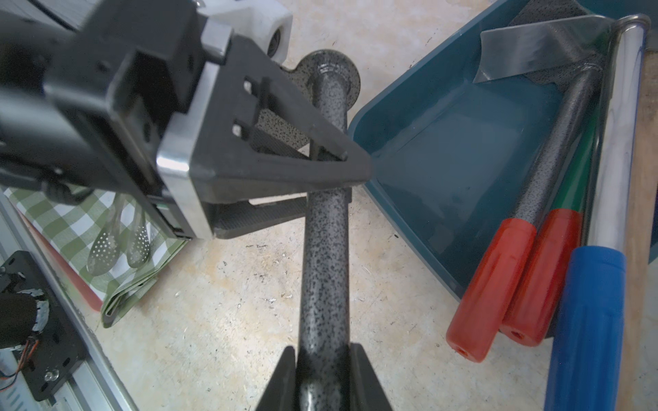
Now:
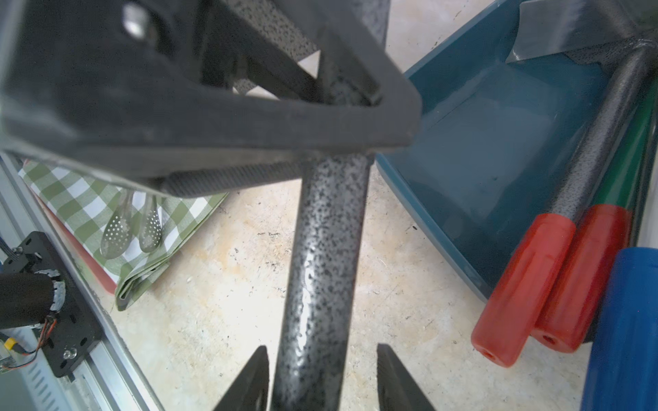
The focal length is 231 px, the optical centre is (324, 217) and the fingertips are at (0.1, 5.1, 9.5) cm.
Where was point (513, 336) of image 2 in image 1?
[483, 332]
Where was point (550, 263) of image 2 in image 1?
[514, 263]
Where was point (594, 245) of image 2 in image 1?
[552, 245]
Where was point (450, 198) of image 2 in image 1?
[428, 207]
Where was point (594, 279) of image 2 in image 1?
[553, 277]
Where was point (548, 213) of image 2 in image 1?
[511, 218]
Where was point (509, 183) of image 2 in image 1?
[483, 191]
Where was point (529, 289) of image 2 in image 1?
[496, 288]
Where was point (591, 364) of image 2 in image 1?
[552, 355]
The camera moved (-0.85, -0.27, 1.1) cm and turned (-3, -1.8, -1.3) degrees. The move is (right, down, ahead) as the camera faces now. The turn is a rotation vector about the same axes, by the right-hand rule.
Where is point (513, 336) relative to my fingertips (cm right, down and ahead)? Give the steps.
Match in image 1: (483, 332)
Lens distortion: small
Corrected for the turn = (483, 332) rotated by (3, 1.8, 1.3) degrees = (487, 323)
Shift in x = 487 - 513 = -26 px
Pixels from centre = 487 - 324 = 163 px
Depth = (focal length × move right - pixels from centre × move ahead) / shift = (231 × (-0.85) - 163 × 1.1) / (-26) = (-196.35 - 179.3) / (-26) = -375.65 / (-26) = 14.4 cm
Right of the camera ≈ 11.8 cm
Down from the camera ≈ 6.9 cm
From the fingertips = (right, down, depth) - fingertips = (11.8, 6.9, 14.4) - (0.1, 5.1, 9.5) = (11.7, 1.8, 4.9) cm
Between the fingers? no
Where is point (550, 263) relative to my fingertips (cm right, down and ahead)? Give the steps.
Match in image 1: (514, 263)
Lens distortion: small
Corrected for the turn = (514, 263) rotated by (3, 1.8, 1.3) degrees = (524, 256)
Shift in x = 524 - 550 = -26 px
Pixels from centre = 524 - 324 = 200 px
Depth = (focal length × move right - pixels from centre × move ahead) / shift = (231 × (-0.85) - 200 × 1.1) / (-26) = (-196.35 - 220) / (-26) = -416.35 / (-26) = 16.0 cm
Right of the camera ≈ 15.7 cm
Down from the camera ≈ 2.9 cm
From the fingertips = (right, down, depth) - fingertips = (15.7, 2.9, 16.0) - (0.1, 5.1, 9.5) = (15.6, -2.2, 6.5) cm
Between the fingers? no
